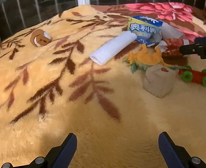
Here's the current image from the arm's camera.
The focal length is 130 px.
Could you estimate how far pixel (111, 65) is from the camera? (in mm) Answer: 239 mm
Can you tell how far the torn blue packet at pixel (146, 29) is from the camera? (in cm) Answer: 25.4 cm
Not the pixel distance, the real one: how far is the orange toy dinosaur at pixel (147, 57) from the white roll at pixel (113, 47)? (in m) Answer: 0.070 m
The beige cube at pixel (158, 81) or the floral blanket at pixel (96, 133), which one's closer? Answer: The floral blanket
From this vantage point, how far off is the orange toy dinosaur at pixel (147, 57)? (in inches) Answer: 8.4 in
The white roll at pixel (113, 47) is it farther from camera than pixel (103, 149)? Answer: Yes
